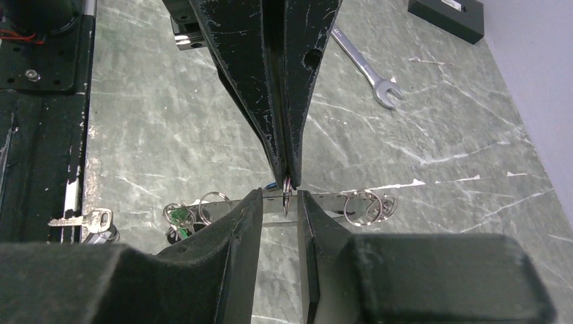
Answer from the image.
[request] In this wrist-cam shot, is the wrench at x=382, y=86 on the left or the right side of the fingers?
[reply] Right
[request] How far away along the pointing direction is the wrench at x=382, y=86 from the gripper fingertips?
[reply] 31.2 centimetres
